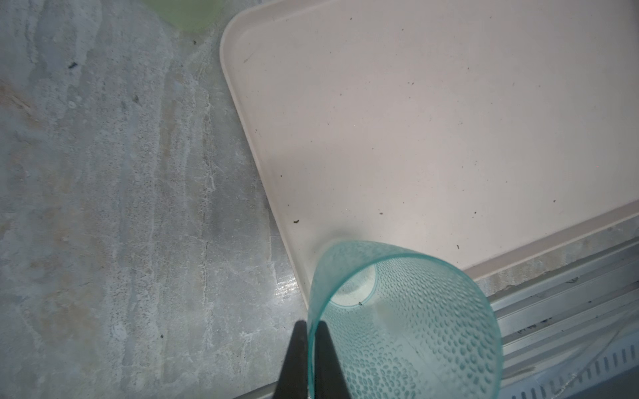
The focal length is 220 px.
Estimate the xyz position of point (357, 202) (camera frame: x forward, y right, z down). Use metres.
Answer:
(0.209, 0.040, -0.001)

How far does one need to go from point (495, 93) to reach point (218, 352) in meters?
0.35

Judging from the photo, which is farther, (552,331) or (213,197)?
(552,331)

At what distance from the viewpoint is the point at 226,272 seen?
0.689 ft

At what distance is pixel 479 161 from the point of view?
21.3 centimetres

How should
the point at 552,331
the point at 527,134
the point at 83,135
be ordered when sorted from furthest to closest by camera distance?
the point at 552,331 → the point at 527,134 → the point at 83,135

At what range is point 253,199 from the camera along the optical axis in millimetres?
205

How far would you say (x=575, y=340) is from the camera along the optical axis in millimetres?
240

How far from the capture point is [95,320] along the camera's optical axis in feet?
0.68

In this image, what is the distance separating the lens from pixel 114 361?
211mm

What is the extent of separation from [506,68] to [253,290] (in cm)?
30.4

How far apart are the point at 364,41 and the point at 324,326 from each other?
211mm

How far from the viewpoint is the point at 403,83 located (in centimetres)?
20.1

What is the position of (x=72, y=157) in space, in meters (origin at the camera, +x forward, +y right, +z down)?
(0.191, -0.206, -0.037)

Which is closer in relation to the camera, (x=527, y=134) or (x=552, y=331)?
(x=527, y=134)

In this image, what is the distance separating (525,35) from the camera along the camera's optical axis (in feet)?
0.67

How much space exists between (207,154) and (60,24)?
0.15m

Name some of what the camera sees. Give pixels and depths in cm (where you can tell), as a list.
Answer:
- yellow-green tumbler (183, 13): 18.7 cm
- teal tumbler (414, 328)
